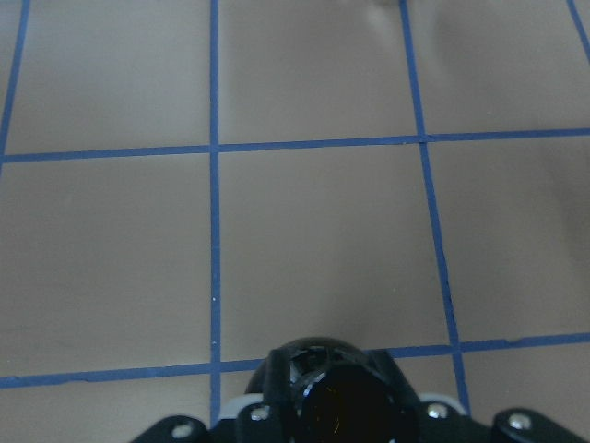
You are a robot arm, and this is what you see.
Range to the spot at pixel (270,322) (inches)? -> 17.2 in
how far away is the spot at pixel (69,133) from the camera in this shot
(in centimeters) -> 49.3 cm
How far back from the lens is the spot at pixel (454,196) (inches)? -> 19.2 in
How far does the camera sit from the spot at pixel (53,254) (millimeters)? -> 449 mm
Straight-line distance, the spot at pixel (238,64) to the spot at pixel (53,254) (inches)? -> 12.0 in
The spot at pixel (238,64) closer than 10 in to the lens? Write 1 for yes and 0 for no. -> 0
